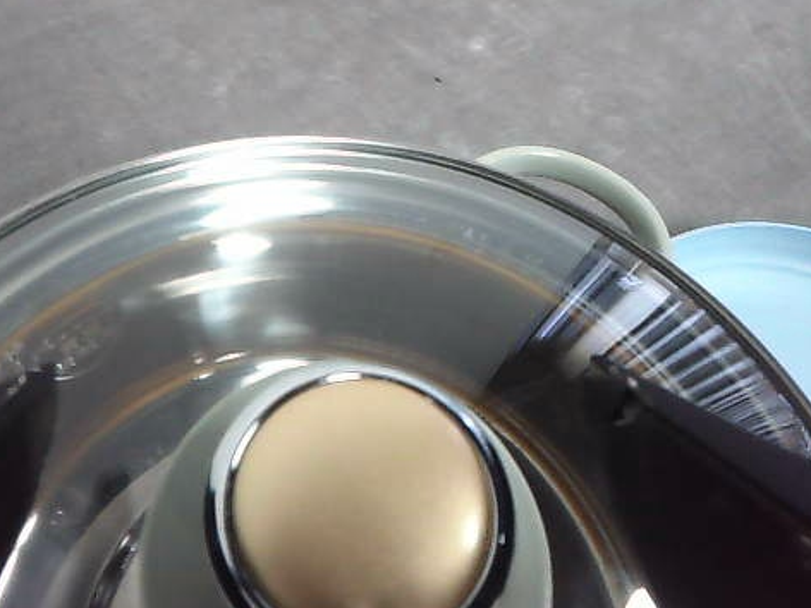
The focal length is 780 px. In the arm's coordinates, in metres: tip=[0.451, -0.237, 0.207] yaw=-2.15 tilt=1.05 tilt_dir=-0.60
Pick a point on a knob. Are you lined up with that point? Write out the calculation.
Knob: at (361, 502)
Going straight down, the gripper lands at: (321, 385)
Gap right in the picture ≈ 0.006 m
Gap up in the picture ≈ -0.020 m
Picture right, in the arm's axes = (cos(yaw), sin(yaw)) = (cos(-2.15), sin(-2.15)) = (-0.547, -0.837)
Picture up, in the arm's axes = (-sin(yaw), cos(yaw)) = (0.837, -0.547)
Move = gap right × picture right + gap up × picture up = 0.006 × (-0.547, -0.837) + (-0.020) × (0.837, -0.547) = (-0.020, 0.006) m
Goal = tip + move = (0.451, -0.237) + (-0.020, 0.006) = (0.431, -0.231) m
Length of the move = √((-0.020)² + 0.006²) = 0.021 m
Lined up (within 0.02 m)? 0.021 ≥ 0.02, so no
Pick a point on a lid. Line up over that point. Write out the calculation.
Lid: at (277, 244)
Going straight down, the gripper lands at: (321, 385)
Gap right in the picture ≈ -0.010 m
Gap up in the picture ≈ 0.071 m
Picture right, in the arm's axes = (cos(yaw), sin(yaw)) = (cos(-2.15), sin(-2.15)) = (-0.547, -0.837)
Picture up, in the arm's axes = (-sin(yaw), cos(yaw)) = (0.837, -0.547)
Move = gap right × picture right + gap up × picture up = -0.010 × (-0.547, -0.837) + 0.071 × (0.837, -0.547) = (0.065, -0.030) m
Goal = tip + move = (0.451, -0.237) + (0.065, -0.030) = (0.516, -0.267) m
Length of the move = √(0.065² + (-0.030)²) = 0.072 m
Lined up to begin with (within 0.02 m)? 0.072 ≥ 0.02, so no
